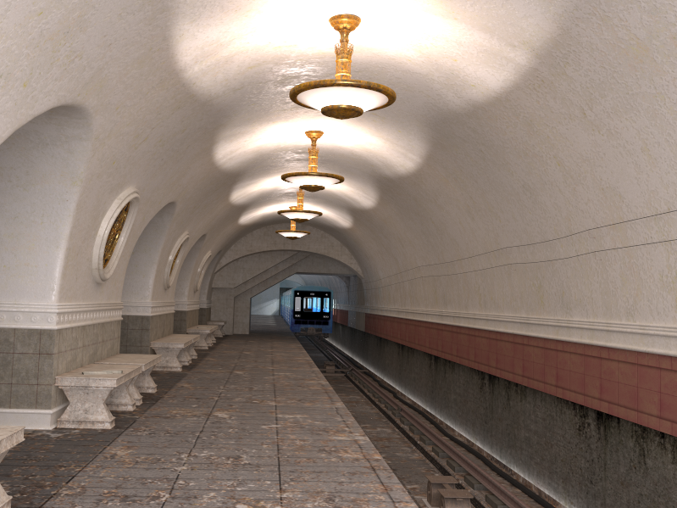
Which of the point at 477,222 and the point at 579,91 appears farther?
the point at 477,222

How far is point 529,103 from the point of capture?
24.5ft

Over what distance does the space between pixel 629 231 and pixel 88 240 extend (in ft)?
18.2

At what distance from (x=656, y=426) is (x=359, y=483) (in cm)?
295

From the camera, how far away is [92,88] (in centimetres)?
594

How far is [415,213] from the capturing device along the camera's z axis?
14.5m

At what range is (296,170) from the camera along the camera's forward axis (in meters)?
15.5

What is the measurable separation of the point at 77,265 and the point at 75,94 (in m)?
2.70

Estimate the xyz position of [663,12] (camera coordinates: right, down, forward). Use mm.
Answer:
(2148, -1596, 5027)

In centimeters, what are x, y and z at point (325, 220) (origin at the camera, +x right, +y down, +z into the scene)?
(-40, -105, 2321)

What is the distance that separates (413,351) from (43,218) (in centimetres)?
1258

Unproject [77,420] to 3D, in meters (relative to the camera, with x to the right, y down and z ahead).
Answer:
(-2.59, 1.65, 7.38)

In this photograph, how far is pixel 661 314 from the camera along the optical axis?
22.2 feet

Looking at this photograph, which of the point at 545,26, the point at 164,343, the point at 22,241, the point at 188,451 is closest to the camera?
the point at 545,26

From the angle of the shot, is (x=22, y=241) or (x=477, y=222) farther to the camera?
(x=477, y=222)

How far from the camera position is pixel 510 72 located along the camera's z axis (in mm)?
7184

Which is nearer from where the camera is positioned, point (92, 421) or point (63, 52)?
point (63, 52)

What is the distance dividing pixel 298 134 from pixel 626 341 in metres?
6.40

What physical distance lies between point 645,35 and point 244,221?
1735cm

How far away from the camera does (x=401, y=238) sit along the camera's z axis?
17.2 meters

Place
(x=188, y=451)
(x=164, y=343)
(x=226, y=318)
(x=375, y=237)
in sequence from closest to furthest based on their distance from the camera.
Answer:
(x=188, y=451) → (x=164, y=343) → (x=375, y=237) → (x=226, y=318)

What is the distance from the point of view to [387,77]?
872cm

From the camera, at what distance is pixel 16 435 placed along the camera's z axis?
447 centimetres
